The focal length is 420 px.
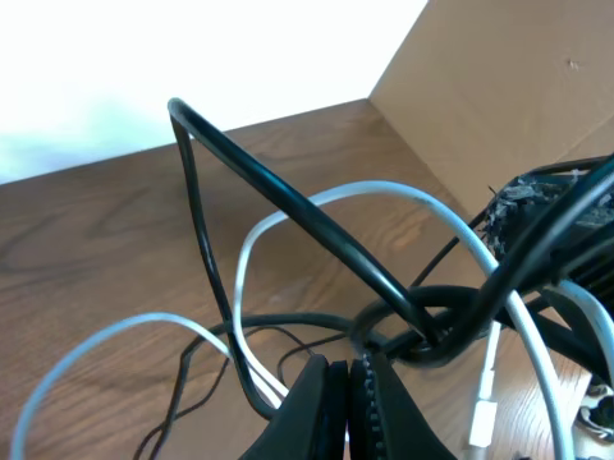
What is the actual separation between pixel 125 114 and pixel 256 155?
23.4 centimetres

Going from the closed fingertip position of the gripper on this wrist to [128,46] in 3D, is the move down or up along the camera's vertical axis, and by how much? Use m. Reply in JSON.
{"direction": "up", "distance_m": 0.246}

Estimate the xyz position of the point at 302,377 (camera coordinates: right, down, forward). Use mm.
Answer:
(-1, 29, 81)

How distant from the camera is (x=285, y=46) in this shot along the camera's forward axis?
0.669m

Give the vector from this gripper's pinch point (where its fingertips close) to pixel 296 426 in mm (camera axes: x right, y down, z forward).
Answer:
(-10, -4, -31)

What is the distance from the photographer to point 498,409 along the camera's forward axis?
0.667 metres

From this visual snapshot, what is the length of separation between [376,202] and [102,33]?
531 millimetres

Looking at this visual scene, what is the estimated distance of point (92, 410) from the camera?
18.20 inches

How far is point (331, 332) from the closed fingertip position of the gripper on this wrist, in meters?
0.543

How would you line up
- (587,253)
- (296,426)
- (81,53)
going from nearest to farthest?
(296,426) < (587,253) < (81,53)

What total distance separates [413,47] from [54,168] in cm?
70.8

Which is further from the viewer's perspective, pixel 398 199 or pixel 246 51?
pixel 398 199

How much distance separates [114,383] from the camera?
48.3 centimetres

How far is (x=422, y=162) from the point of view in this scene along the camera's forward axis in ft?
3.172

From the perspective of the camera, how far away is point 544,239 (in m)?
0.090

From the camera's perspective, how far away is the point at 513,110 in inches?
30.49

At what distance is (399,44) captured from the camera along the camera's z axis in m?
0.890

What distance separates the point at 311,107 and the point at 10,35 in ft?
1.838

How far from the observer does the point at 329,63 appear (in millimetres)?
787

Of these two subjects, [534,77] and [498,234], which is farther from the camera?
[534,77]

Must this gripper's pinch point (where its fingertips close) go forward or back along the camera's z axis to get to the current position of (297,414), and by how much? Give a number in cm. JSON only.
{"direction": "back", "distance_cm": 2.8}

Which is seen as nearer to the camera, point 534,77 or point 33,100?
point 33,100

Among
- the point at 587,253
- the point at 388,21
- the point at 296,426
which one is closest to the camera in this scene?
the point at 296,426

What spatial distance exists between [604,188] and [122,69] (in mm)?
554

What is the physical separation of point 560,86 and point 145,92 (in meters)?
0.684

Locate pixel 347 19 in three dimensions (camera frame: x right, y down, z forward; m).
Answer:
(0.070, -0.363, 0.710)

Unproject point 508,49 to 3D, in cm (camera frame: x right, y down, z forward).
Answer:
(37.7, -33.9, 74.0)
